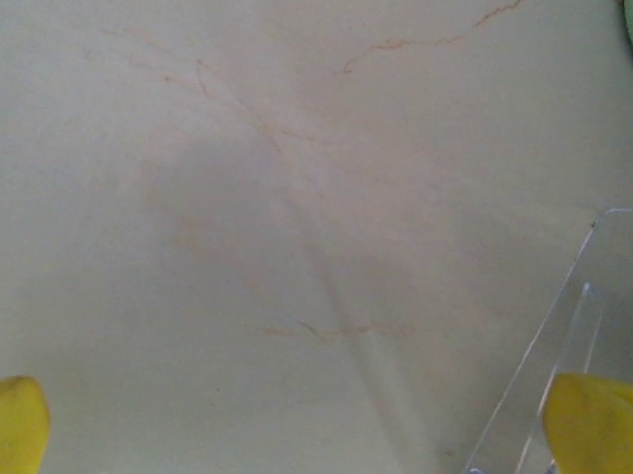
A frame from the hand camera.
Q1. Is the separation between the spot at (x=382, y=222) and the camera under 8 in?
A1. yes

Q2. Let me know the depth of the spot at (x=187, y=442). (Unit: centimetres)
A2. Maybe 12.2 cm.

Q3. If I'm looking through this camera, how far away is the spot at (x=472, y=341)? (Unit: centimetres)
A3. I'd say 13.5 cm.

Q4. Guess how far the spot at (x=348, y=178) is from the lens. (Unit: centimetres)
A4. Depth: 12.4 cm.

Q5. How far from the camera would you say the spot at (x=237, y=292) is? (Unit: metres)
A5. The depth is 0.121 m.

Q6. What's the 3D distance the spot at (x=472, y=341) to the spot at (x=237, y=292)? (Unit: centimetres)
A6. They're about 6.3 cm apart.

